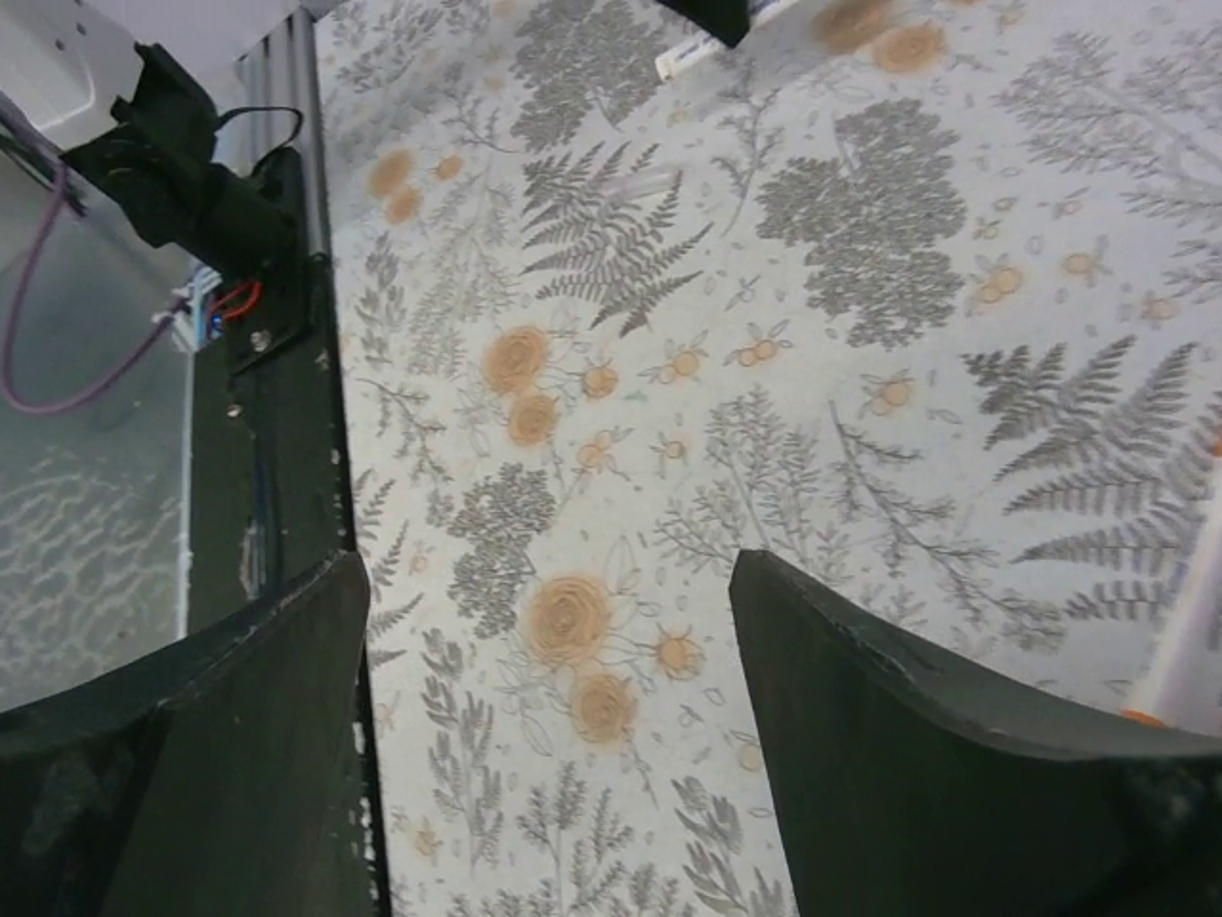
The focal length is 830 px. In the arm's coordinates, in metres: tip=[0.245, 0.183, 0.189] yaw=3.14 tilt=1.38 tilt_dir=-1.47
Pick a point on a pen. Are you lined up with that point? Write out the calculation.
Pen: at (1156, 702)
Where the gripper would land if lowered vertically: (803, 731)
Gap right in the picture: about 0.105 m
Gap up in the picture: about -0.003 m
Picture right, in the arm's axes = (cos(yaw), sin(yaw)) = (cos(3.14), sin(3.14)) = (-1.000, 0.002)
Picture up, in the arm's axes = (-sin(yaw), cos(yaw)) = (-0.002, -1.000)
Move = gap right * picture right + gap up * picture up = 0.105 * (-1.000, 0.002) + (-0.003) * (-0.002, -1.000) = (-0.105, 0.003) m
New position = tip + move = (0.245, 0.183) + (-0.105, 0.003) = (0.140, 0.186) m
Length of the move = sqrt((-0.105)^2 + 0.003^2) = 0.105 m
Lined up (within 0.02 m)? 0.105 >= 0.02, so no
